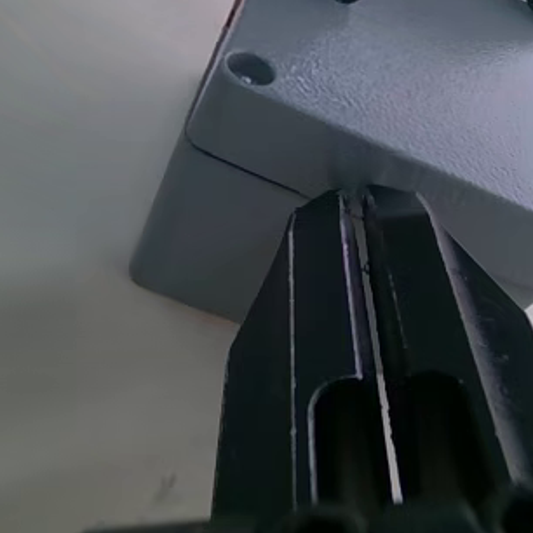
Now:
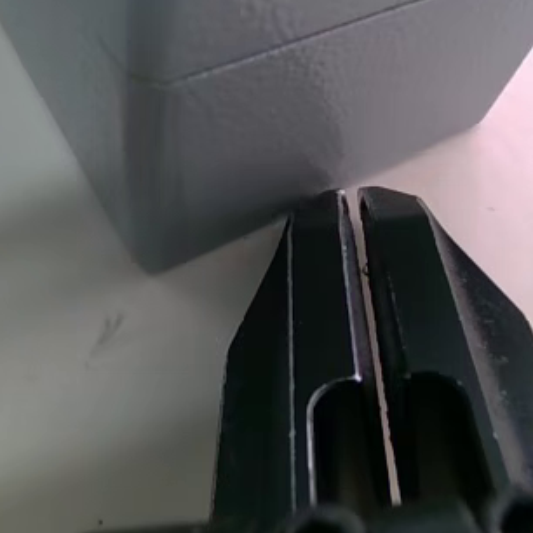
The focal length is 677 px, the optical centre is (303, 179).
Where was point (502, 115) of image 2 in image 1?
hidden
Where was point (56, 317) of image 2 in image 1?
[57, 465]
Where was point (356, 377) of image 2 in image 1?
on the gripper
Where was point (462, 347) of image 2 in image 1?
on the gripper
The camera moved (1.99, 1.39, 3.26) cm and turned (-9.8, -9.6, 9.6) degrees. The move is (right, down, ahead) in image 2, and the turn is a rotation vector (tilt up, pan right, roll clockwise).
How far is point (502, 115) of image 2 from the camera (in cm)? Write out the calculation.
In image 1: hidden, so can't triangulate
Depth ~ 12.6 cm
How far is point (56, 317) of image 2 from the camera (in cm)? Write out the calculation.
In image 1: (57, 465)
Lens distortion: small
Without the rotation = (57, 465) rotated by (9.8, 9.6, -9.6) degrees = (225, 353)
Shift in x = 225 - 56 = 169 px
Pixels from centre = 225 - 303 = -78 px
Depth = (focal length * move right - pixels from centre * move ahead) / shift = (677 * 1.99 - (-78) * 3.26) / 169 = (1347.23 - (-254.28)) / 169 = 1601.51 / 169 = 9.5 cm
